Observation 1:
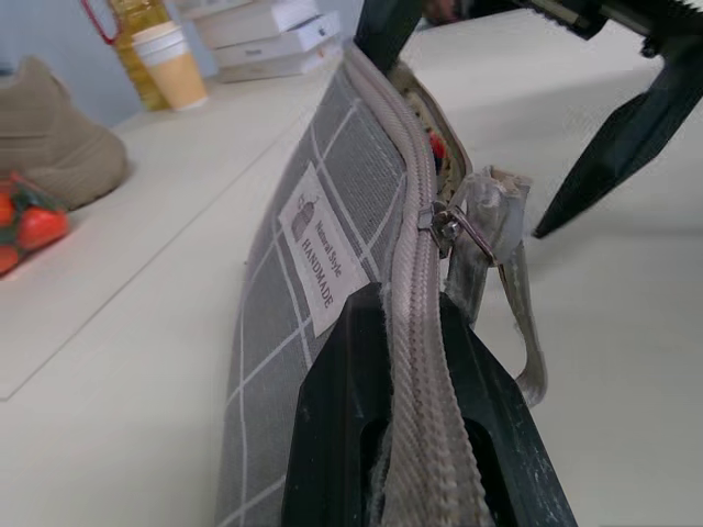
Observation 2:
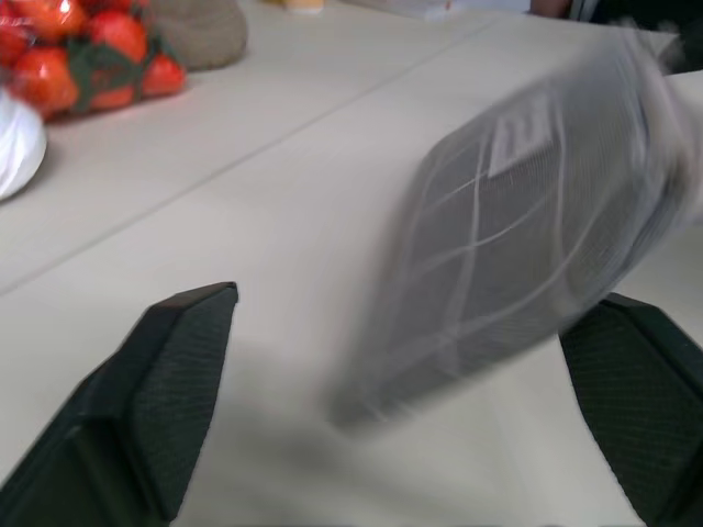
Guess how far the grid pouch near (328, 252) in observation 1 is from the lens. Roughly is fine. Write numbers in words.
thirteen centimetres
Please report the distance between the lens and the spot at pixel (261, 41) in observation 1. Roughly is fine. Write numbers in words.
fifty-seven centimetres
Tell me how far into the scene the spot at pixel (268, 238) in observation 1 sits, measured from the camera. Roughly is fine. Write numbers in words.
eighteen centimetres
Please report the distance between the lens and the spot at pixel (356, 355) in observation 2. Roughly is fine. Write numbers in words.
fifteen centimetres
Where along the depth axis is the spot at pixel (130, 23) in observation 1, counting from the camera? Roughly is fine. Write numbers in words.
sixty centimetres
